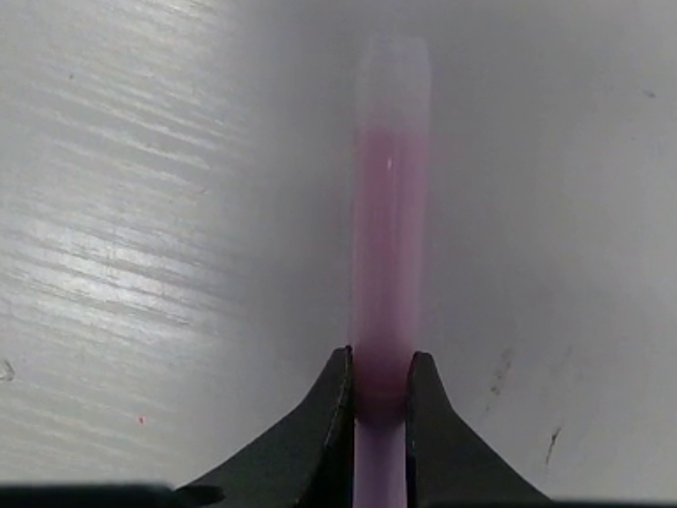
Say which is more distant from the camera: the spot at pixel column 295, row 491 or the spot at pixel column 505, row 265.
spot at pixel column 505, row 265

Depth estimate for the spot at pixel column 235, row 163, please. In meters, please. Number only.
0.159

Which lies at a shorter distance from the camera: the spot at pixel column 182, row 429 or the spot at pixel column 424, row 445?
spot at pixel column 424, row 445

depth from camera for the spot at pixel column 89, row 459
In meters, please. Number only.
0.180

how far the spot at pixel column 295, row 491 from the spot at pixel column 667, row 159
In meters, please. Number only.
0.132

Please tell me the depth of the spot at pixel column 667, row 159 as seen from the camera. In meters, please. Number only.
0.163

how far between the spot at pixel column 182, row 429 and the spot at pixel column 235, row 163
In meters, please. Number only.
0.070

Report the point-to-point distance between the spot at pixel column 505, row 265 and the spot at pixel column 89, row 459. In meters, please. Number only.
0.116

